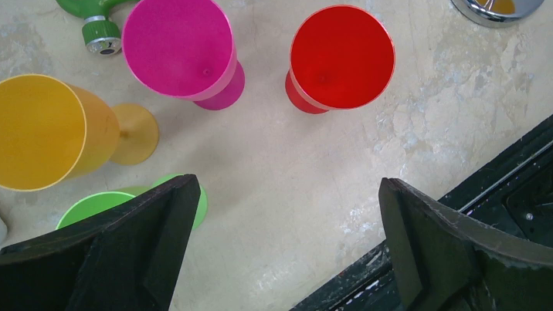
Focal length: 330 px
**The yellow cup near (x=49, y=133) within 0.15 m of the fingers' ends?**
No.

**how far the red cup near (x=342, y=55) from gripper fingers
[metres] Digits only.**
0.21

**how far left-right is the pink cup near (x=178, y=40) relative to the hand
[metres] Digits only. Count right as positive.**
-0.11

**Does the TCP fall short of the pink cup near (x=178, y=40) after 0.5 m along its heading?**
No.

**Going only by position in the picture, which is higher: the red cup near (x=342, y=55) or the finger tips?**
The red cup near (x=342, y=55).

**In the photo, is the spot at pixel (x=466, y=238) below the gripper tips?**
Yes.

